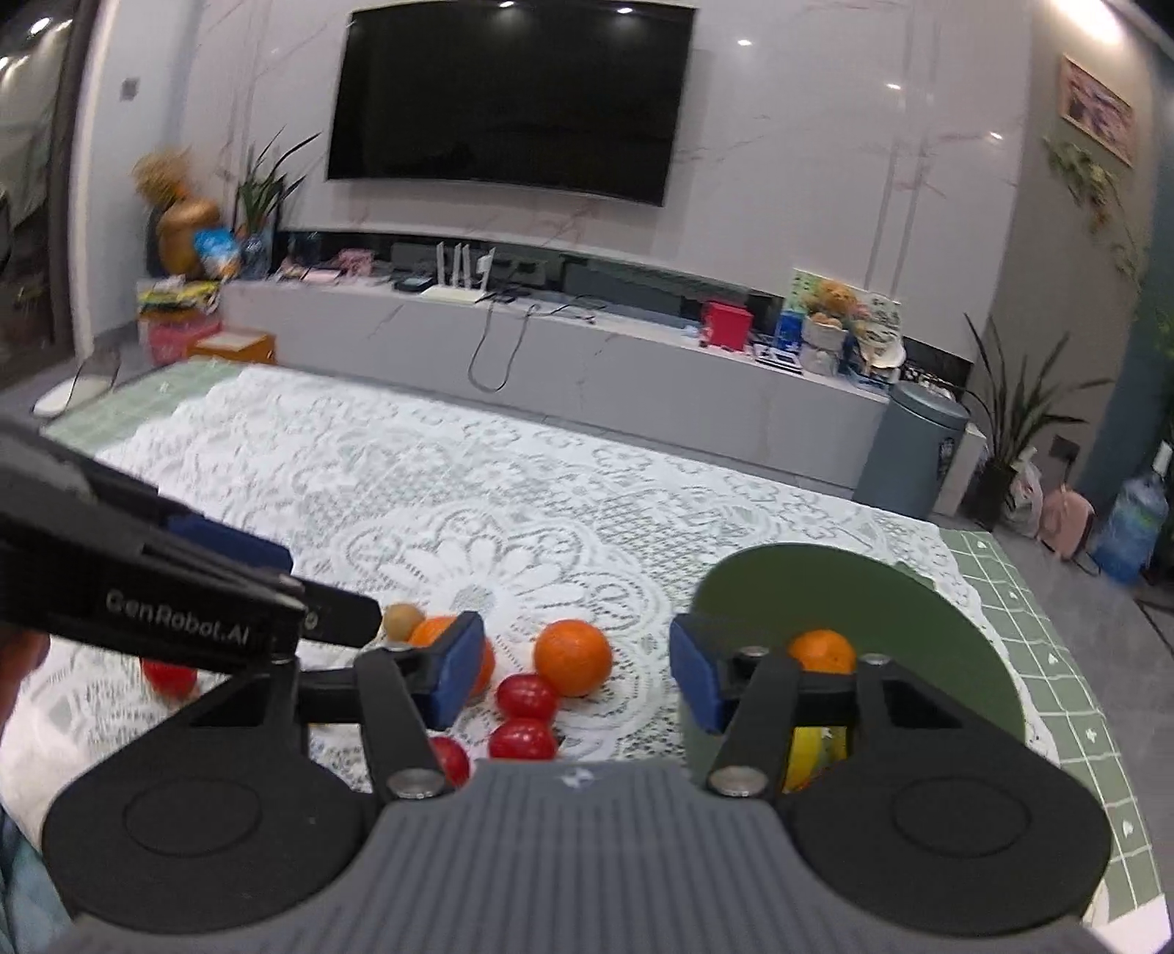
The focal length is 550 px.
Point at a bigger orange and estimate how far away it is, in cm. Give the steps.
Pixel: (572, 654)
Endpoints: (544, 628), (602, 684)
Size in the image = √((602 - 544)² + (684 - 628)²) = 81 px
True size ≈ 4.3 cm
Distance = focal length × true size / size in the image = 550 × 4.3 / 81 = 29.2 cm
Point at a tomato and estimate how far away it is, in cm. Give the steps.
Pixel: (523, 697)
Endpoints: (496, 693), (559, 701)
Size in the image = √((559 - 496)² + (701 - 693)²) = 64 px
True size ≈ 3.2 cm
Distance = focal length × true size / size in the image = 550 × 3.2 / 64 = 27.5 cm
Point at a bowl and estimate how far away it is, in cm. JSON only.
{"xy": [780, 588], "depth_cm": 30.8}
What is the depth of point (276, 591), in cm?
11.2
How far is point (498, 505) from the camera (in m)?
0.450
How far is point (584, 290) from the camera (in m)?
1.805
